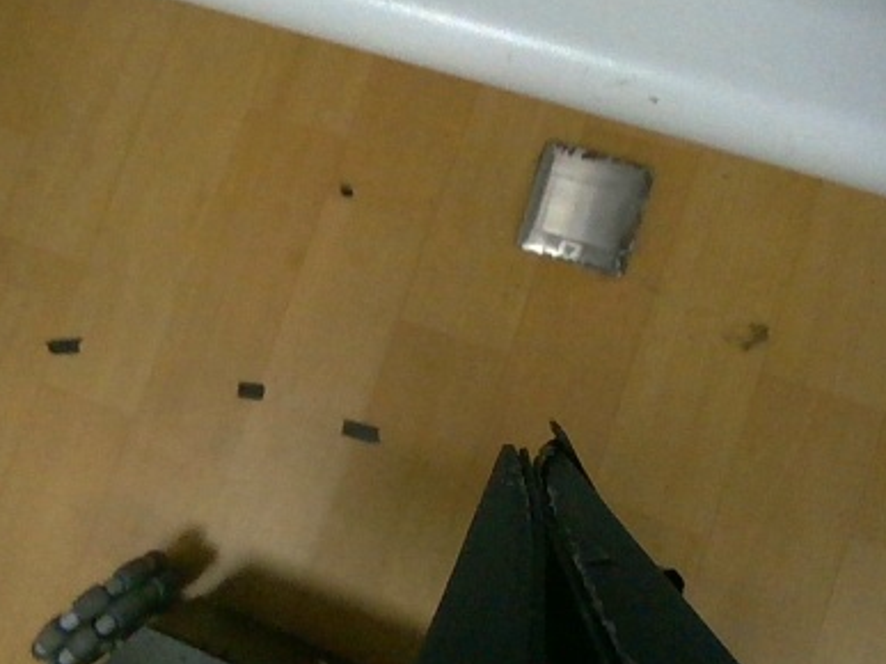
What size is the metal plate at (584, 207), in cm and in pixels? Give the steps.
Real span: about 11.5 cm
Edge pixels: (570, 261), (601, 154)
Span in the image = sqrt((601 - 570)^2 + (261 - 154)^2) = 111 px
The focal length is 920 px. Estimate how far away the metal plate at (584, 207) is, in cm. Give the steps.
Depth = focal length * real span / span in the image = 920 * 11.5 / 111 = 95.3 cm
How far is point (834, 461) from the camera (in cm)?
86.8
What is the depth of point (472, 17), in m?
0.195
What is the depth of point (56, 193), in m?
0.996
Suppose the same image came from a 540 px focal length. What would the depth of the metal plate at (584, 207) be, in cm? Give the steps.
Depth = focal length * real span / span in the image = 540 * 11.5 / 111 = 55.9 cm
